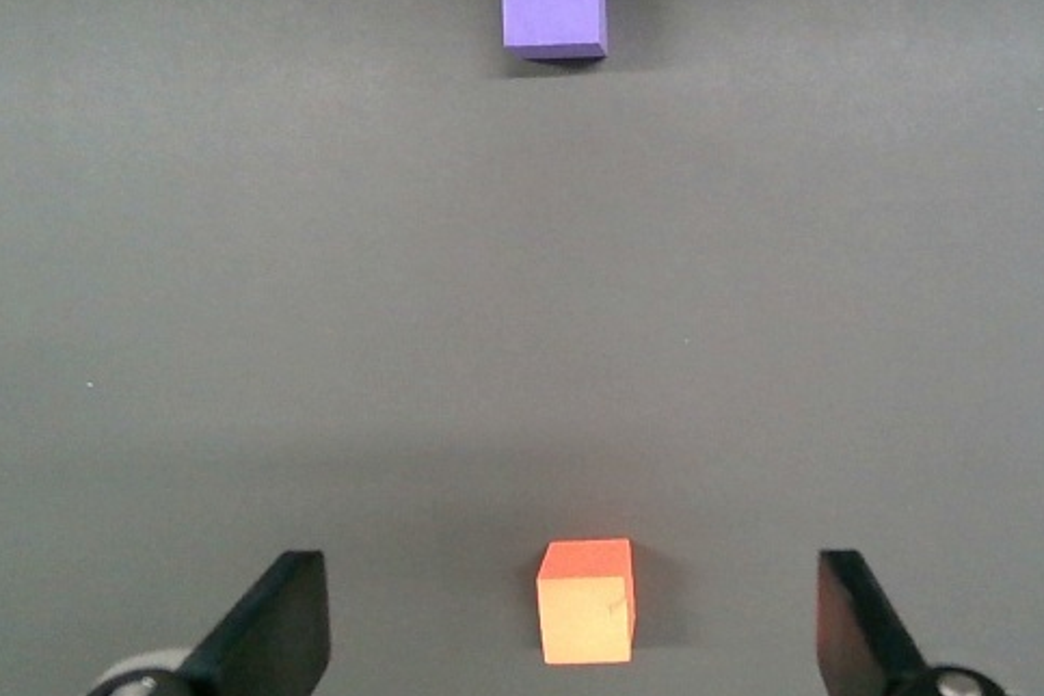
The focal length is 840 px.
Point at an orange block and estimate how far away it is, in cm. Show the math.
Location: (584, 573)
Opposite edges: (583, 542), (588, 663)
Size in the image = √((588 − 583)² + (663 − 542)²) = 121 px
True size ≈ 8.2 cm
Depth = focal length × true size / size in the image = 840 × 8.2 / 121 = 56.9 cm
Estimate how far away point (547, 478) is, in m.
0.626
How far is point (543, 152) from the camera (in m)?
0.596
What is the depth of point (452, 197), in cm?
60.5
